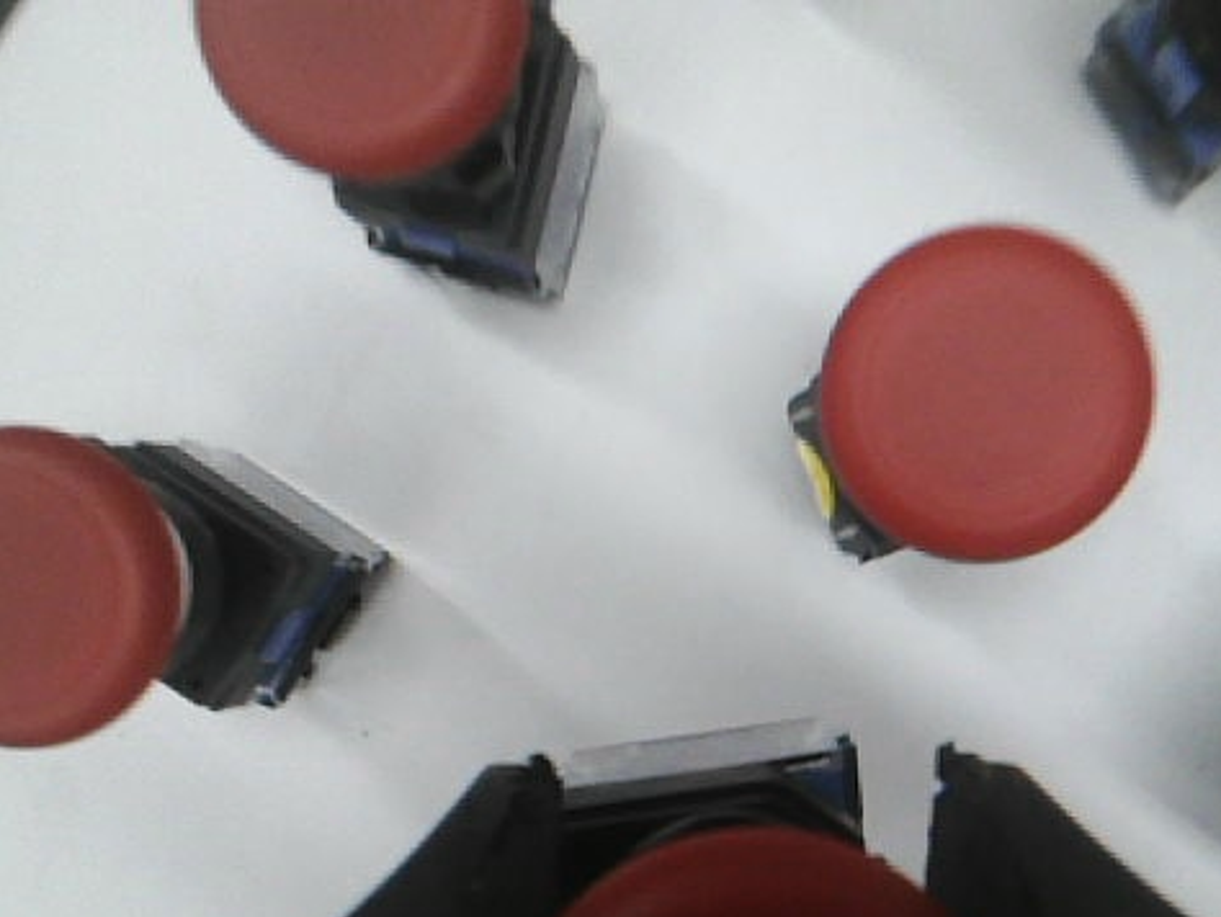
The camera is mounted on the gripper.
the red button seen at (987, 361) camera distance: 14 centimeters.
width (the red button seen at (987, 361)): 4 centimeters.
